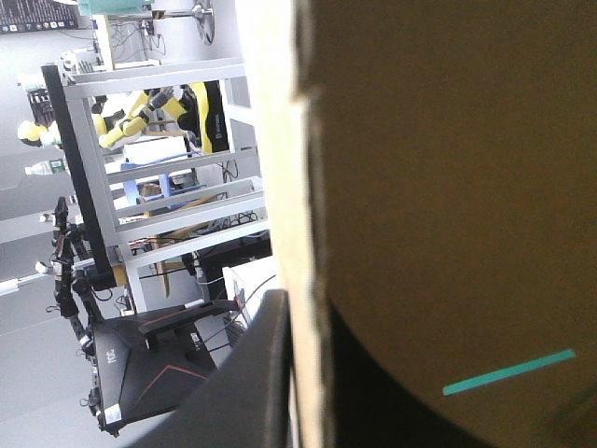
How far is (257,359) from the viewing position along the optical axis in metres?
0.08

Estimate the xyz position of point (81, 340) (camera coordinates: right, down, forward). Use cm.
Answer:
(-89.7, 58.8, 196.1)

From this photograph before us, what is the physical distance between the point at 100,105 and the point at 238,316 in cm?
231.8

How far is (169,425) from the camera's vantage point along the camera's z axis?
0.06 metres

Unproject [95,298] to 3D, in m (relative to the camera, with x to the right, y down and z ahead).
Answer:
(-0.860, 0.421, 2.008)

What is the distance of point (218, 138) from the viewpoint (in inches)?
127.71

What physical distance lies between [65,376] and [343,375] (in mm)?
3420

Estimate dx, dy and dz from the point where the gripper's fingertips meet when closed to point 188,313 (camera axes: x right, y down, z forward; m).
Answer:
(-0.416, 0.408, 1.689)

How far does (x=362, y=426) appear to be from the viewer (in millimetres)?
63

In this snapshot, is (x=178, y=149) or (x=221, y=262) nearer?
(x=221, y=262)

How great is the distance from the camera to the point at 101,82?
166.4 centimetres

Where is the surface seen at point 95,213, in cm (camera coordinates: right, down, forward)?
(-77.6, 4.8, 180.9)

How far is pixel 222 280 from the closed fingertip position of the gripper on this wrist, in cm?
218.8

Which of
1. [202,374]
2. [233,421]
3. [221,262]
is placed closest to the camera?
[233,421]

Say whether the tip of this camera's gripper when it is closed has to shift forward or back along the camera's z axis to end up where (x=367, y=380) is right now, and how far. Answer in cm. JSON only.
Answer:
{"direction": "back", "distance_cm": 4.4}

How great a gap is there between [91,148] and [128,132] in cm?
159.9

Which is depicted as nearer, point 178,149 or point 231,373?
point 231,373

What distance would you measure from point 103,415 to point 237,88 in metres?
2.00

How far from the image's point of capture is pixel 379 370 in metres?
0.08

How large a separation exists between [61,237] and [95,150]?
0.64m

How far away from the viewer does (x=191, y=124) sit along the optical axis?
3.46 meters

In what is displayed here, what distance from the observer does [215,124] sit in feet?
10.55

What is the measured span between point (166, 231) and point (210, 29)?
1712mm

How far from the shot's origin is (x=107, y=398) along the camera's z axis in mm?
1494

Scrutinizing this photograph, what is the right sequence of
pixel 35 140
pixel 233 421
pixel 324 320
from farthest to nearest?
pixel 35 140 > pixel 324 320 > pixel 233 421

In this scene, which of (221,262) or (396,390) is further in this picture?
(221,262)

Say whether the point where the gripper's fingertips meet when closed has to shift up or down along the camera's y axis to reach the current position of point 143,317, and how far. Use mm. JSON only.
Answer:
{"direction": "down", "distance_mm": 443}
